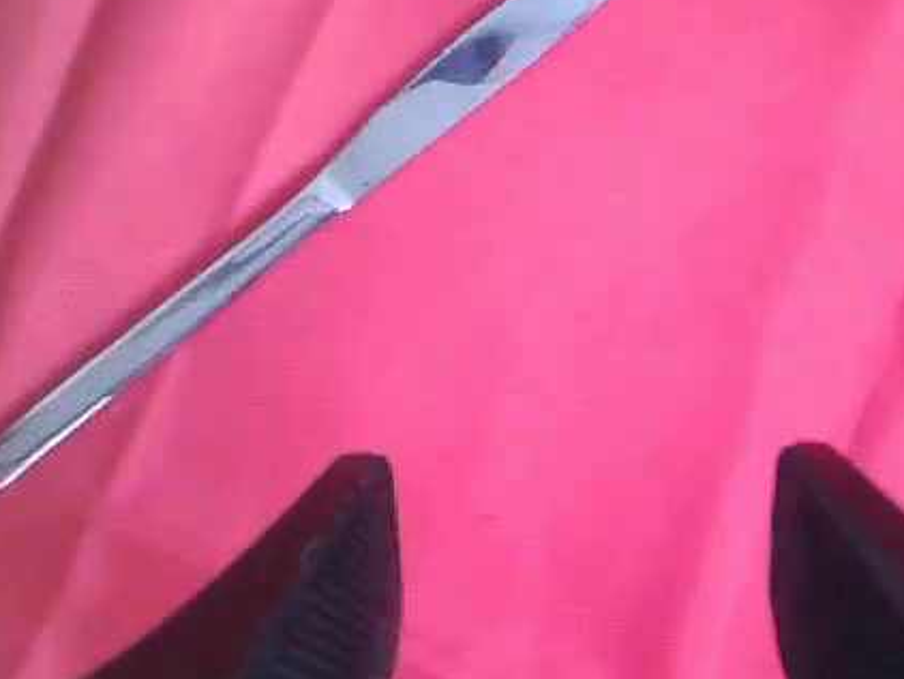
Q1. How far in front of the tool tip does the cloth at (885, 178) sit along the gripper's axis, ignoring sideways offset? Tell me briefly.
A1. Looks like 14.4 centimeters.

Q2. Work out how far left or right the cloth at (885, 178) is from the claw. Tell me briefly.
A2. Maybe 7.7 centimeters right.

